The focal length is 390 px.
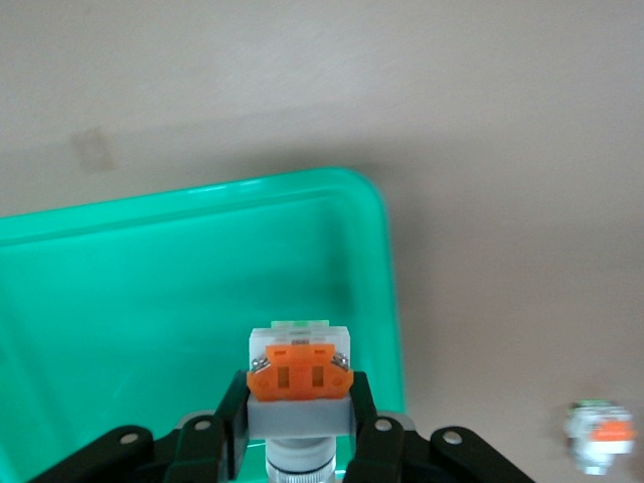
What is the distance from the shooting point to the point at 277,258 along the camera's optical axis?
0.973 ft

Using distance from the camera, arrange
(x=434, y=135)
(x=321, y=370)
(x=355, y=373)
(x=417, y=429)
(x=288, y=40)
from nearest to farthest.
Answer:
(x=321, y=370)
(x=355, y=373)
(x=288, y=40)
(x=434, y=135)
(x=417, y=429)

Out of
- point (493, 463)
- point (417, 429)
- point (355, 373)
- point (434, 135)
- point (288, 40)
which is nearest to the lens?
point (493, 463)

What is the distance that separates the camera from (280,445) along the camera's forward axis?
139 mm

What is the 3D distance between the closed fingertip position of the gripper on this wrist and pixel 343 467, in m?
0.06

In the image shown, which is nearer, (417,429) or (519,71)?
(519,71)

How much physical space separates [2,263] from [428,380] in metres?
0.35

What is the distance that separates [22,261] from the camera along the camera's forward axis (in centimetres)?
28.7

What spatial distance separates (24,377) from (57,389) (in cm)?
2.6

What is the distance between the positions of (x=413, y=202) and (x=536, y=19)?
14.3 cm

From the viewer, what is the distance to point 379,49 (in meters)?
0.26

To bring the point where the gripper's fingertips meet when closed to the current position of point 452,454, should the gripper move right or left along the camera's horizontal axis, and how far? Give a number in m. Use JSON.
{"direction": "right", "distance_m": 0.044}

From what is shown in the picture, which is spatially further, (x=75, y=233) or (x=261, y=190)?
(x=75, y=233)

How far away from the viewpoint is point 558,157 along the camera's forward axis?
284 millimetres

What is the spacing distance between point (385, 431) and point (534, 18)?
0.901 ft

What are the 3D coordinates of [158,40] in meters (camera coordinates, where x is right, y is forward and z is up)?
(-0.106, 0.247, 0.131)

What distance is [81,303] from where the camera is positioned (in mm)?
300

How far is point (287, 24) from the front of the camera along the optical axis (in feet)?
0.81

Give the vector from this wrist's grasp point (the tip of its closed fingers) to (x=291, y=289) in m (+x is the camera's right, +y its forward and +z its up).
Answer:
(-0.016, 0.141, 0.028)

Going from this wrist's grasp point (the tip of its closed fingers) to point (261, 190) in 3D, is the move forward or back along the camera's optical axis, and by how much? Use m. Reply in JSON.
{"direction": "forward", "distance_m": 0.093}

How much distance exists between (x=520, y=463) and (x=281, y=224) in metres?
0.33

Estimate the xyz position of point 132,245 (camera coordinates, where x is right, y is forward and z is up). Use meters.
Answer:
(-0.143, 0.288, 0.001)

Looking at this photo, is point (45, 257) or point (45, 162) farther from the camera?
point (45, 257)

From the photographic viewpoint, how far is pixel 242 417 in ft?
0.44

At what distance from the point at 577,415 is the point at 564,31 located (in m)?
0.32

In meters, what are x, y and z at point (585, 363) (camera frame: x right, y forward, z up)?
(0.232, 0.345, -0.105)

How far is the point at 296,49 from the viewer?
25.3 centimetres
